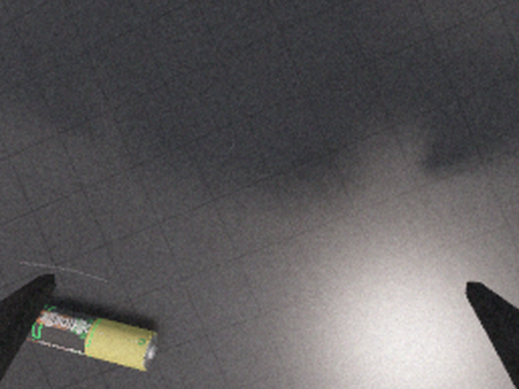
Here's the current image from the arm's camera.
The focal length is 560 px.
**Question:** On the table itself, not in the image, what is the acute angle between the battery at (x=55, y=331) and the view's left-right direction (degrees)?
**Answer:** Roughly 11 deg

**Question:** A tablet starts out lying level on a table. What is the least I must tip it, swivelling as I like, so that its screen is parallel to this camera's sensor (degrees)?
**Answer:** Roughly 11 deg

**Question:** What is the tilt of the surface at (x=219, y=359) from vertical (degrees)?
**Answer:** Roughly 90 deg

